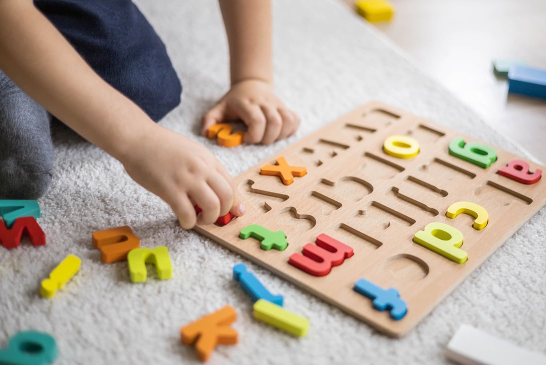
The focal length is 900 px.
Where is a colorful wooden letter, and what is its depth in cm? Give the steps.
Location: (321, 256)
Opposite edges: (290, 264), (352, 247)
Size in the image = √((352 - 290)² + (264 - 247)²) = 64 px
Physical size ≈ 4.7 cm
Depth = focal length × physical size / size in the image = 900 × 4.7 / 64 = 66.1 cm
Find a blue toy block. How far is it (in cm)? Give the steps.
Location: (383, 298)
Opposite edges: (355, 282), (407, 312)
Size in the image = √((407 - 355)² + (312 - 282)²) = 60 px
Physical size ≈ 4.2 cm
Depth = focal length × physical size / size in the image = 900 × 4.2 / 60 = 63.0 cm
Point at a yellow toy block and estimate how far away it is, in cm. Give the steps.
Location: (280, 318)
Opposite edges: (254, 305), (307, 330)
Size in the image = √((307 - 254)² + (330 - 305)²) = 59 px
Physical size ≈ 4.1 cm
Depth = focal length × physical size / size in the image = 900 × 4.1 / 59 = 62.5 cm
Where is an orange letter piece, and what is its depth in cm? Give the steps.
Location: (115, 243)
Opposite edges: (93, 245), (139, 239)
Size in the image = √((139 - 93)² + (245 - 239)²) = 46 px
Physical size ≈ 3.6 cm
Depth = focal length × physical size / size in the image = 900 × 3.6 / 46 = 70.4 cm
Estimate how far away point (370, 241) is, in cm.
70.0
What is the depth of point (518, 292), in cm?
66.6
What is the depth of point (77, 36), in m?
0.801
